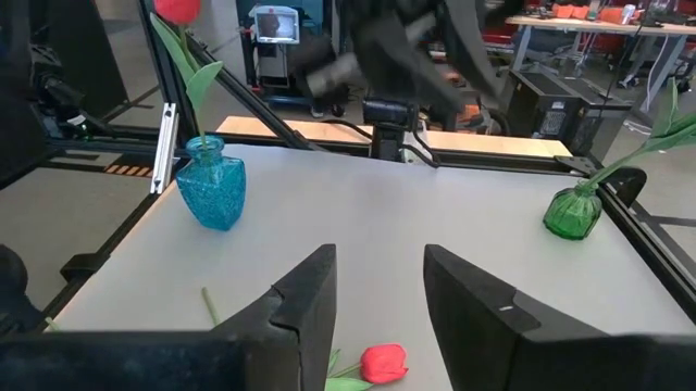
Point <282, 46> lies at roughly 265.3 centimetres from the camera.
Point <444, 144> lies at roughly 71.1 centimetres from the camera.
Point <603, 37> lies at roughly 343.8 centimetres from the camera.
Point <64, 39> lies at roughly 221.8 centimetres from the camera.
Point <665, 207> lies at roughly 204.6 centimetres from the camera.
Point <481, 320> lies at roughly 7.0 centimetres from the camera.
